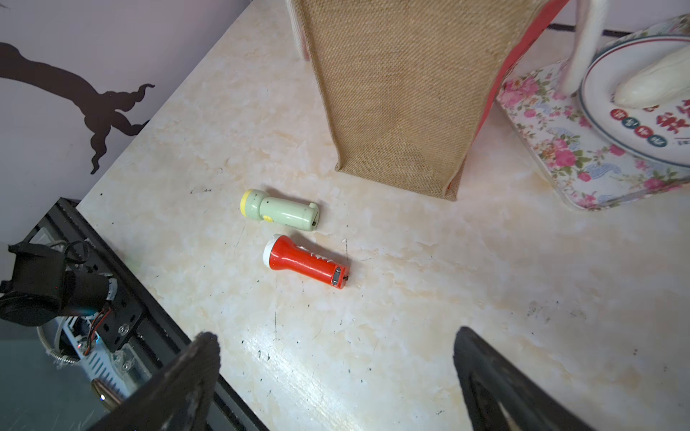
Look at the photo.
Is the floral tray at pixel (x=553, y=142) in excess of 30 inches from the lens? no
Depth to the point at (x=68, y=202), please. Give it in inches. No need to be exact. about 22 inches
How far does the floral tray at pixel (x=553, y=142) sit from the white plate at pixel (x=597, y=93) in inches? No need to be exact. about 3 inches
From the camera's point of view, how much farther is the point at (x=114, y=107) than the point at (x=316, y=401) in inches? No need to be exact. about 11 inches
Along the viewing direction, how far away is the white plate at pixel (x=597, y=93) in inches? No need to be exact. about 13 inches
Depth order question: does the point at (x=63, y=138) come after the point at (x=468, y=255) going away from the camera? yes
